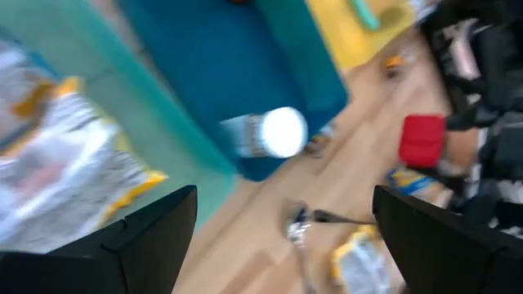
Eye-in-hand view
**If the left half of the photo were blacked out, could you still see the part of the teal bin near <59, 27>?
1. no
2. yes**
1.

**After a top-bottom mirror of this image, would the part of the teal bin near <59, 27> sit in the left or right half?
1. left
2. right**
1.

